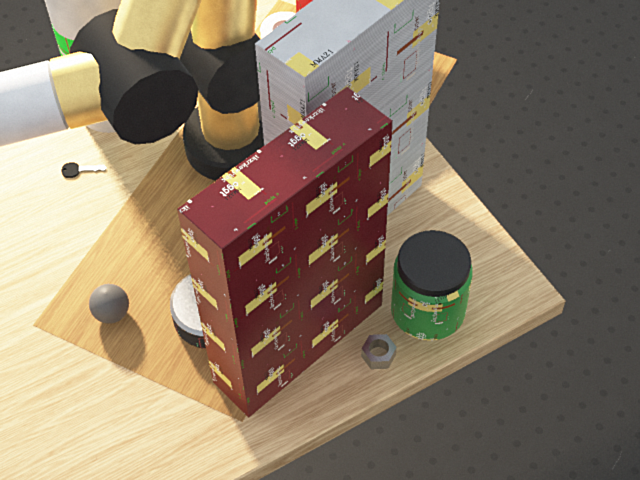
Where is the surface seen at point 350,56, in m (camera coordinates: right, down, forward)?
(0.027, -0.165, 0.963)

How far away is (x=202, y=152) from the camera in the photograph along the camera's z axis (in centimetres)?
125.5

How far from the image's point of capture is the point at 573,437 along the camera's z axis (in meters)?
1.88

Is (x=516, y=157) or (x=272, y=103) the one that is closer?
(x=272, y=103)

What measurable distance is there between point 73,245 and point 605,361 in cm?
111.2

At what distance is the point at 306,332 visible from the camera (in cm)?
106.8

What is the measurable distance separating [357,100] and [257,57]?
0.332ft

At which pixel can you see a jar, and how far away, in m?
(431, 285), 1.067 m

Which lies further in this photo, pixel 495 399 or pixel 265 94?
pixel 495 399

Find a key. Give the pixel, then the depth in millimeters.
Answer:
(76, 169), 1285 millimeters

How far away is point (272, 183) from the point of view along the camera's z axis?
0.89 metres

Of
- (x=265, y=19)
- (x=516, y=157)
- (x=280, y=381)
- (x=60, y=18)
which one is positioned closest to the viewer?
(x=280, y=381)

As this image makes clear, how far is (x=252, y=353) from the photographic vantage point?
100.7 centimetres

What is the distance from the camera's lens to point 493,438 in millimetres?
1879

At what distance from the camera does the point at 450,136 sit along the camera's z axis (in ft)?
7.48

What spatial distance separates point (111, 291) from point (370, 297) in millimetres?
275

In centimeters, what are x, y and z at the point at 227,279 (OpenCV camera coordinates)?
(-7.6, 3.3, 88.5)

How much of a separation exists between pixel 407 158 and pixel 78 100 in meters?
0.38

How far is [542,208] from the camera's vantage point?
7.106ft
